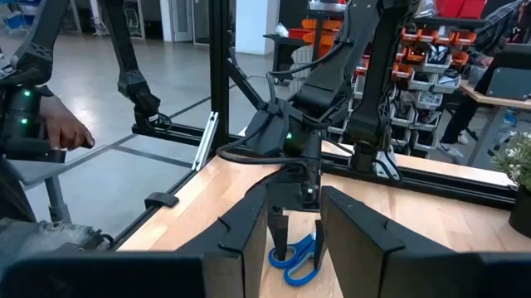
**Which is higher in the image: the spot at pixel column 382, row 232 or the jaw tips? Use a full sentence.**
In the image, the jaw tips appear higher than the spot at pixel column 382, row 232.

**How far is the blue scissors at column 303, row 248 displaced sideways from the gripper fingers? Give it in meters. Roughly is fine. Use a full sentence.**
The lateral offset of the blue scissors at column 303, row 248 from the gripper fingertips is 0.05 m to the right.

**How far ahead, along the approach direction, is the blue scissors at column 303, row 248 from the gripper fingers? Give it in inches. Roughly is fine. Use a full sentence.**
The along-axis distance from the fingertips to the blue scissors at column 303, row 248 works out to 9 in.

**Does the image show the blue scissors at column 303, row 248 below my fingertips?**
Yes.

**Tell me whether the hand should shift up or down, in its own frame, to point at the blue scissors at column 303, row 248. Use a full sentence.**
In the gripper frame, the vertical direction toward the blue scissors at column 303, row 248 is down.

